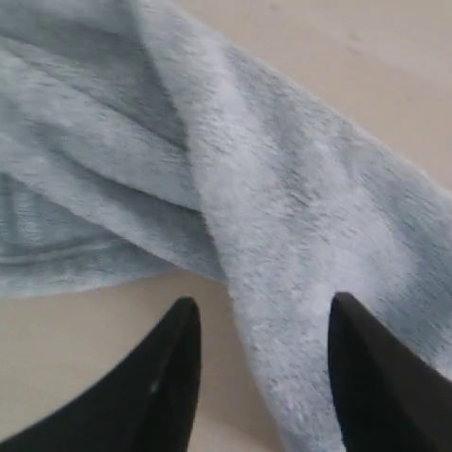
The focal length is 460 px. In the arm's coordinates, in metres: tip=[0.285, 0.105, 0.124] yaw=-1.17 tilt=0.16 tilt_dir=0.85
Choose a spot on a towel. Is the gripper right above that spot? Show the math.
Towel: pixel (321, 227)
Where the gripper would land: (272, 242)
Error right in the picture: about 0.021 m
Error up in the picture: about 0.006 m
Picture right, in the arm's axes = (cos(yaw), sin(yaw)) = (cos(-1.17), sin(-1.17)) = (0.390, -0.921)
Picture up, in the arm's axes = (-sin(yaw), cos(yaw)) = (0.921, 0.390)
Move = error right * picture right + error up * picture up = 0.021 * (0.390, -0.921) + 0.006 * (0.921, 0.390) = (0.014, -0.017) m
Goal = tip + move = (0.285, 0.105) + (0.014, -0.017) = (0.299, 0.088) m
Distance to move = sqrt(0.014^2 + (-0.017)^2) = 0.022 m
Lined up (within 0.02 m)? 0.022 >= 0.02, so no
